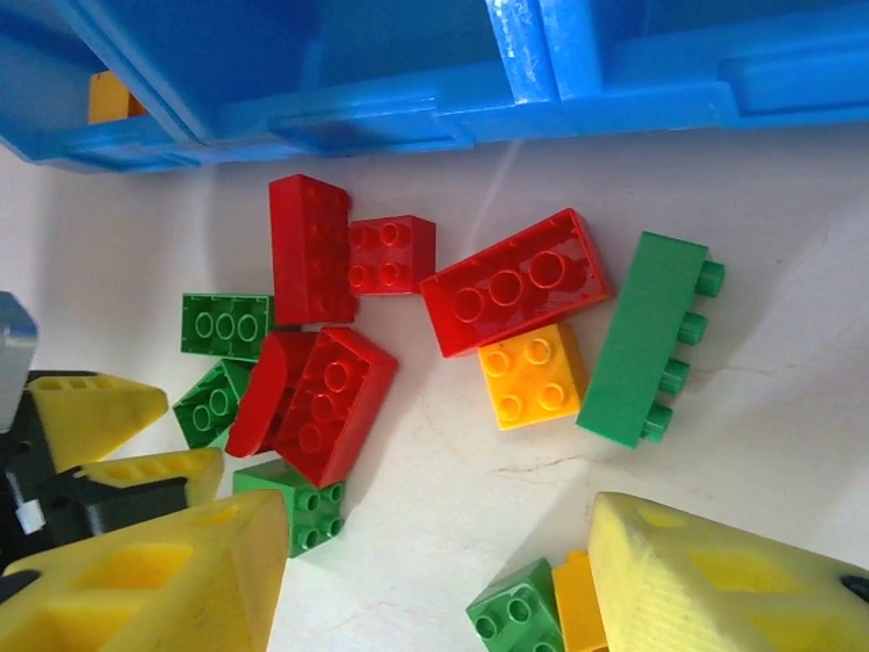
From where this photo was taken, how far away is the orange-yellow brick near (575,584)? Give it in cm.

The camera is 18.1 centimetres from the orange-yellow brick near (575,584).

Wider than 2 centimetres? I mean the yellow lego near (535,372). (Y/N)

Y

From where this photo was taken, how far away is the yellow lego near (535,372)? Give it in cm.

Around 18.7 centimetres.

